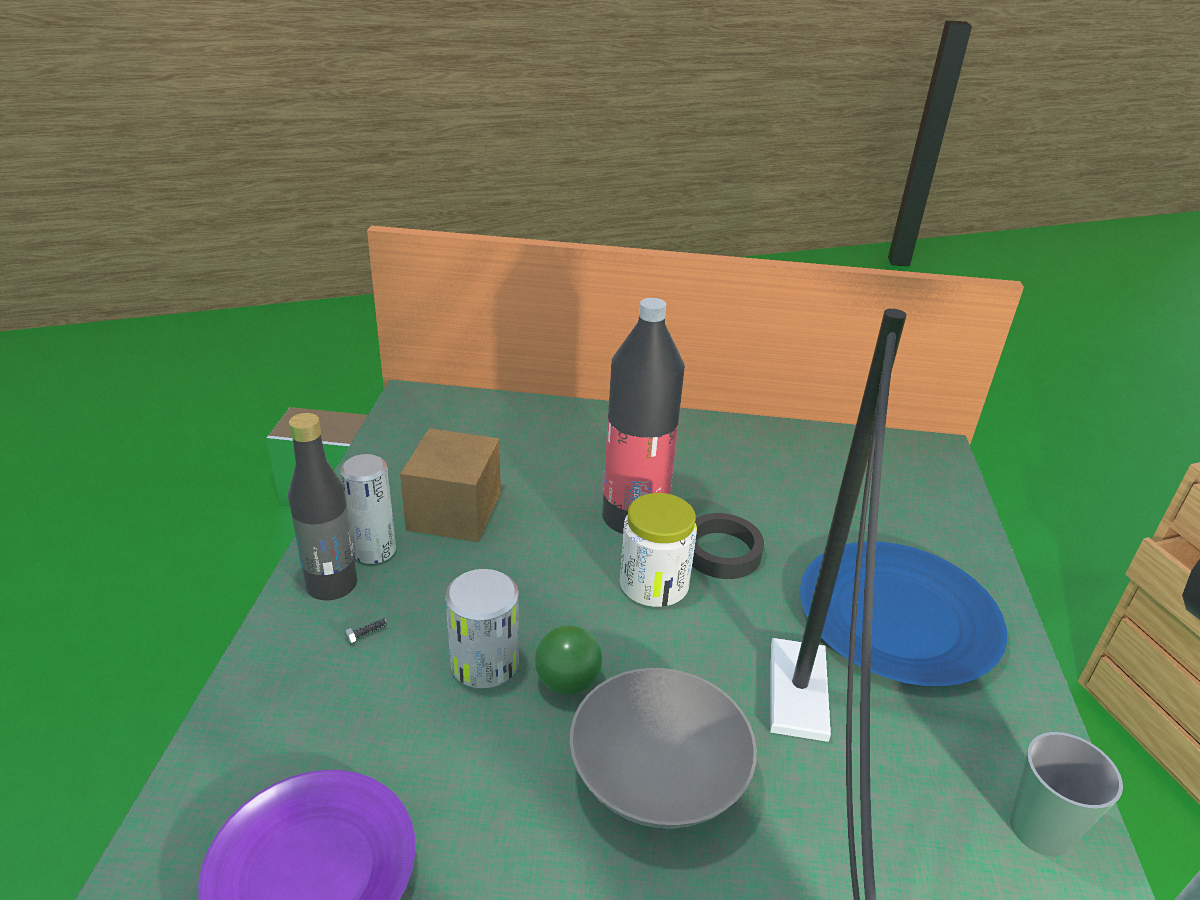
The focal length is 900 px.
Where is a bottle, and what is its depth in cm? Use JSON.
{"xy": [642, 414], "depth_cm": 106.0}
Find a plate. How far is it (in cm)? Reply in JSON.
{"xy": [914, 616], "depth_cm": 106.4}
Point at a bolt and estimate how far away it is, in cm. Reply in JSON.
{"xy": [364, 630], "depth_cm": 99.6}
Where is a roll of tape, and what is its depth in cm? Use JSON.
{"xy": [728, 564], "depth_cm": 109.4}
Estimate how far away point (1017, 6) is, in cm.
339.8
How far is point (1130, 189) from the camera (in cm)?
411.8
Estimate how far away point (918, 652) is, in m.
1.02
